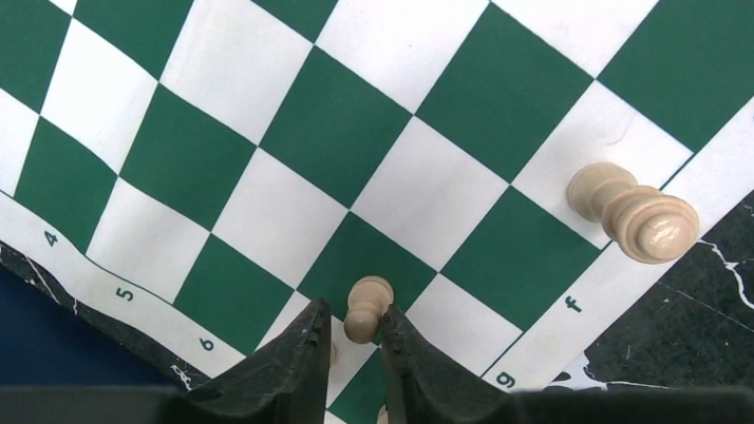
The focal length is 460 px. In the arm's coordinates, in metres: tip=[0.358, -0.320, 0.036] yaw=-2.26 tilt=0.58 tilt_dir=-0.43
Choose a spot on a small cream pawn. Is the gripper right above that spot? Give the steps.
Small cream pawn: at (371, 295)
Going straight down, the gripper lands at: (354, 311)
Error right in the picture ≈ 0.005 m
Error up in the picture ≈ 0.005 m
Picture right, in the arm's axes = (cos(yaw), sin(yaw)) = (cos(-2.26), sin(-2.26)) = (-0.636, -0.772)
Picture up, in the arm's axes = (-sin(yaw), cos(yaw)) = (0.772, -0.636)
Move = error right × picture right + error up × picture up = 0.005 × (-0.636, -0.772) + 0.005 × (0.772, -0.636) = (0.001, -0.007) m
Goal = tip + move = (0.358, -0.320) + (0.001, -0.007) = (0.359, -0.327) m
Length of the move = √(0.001² + (-0.007)²) = 0.007 m
Lined up (within 0.02 m)? 0.007 < 0.02, so yes
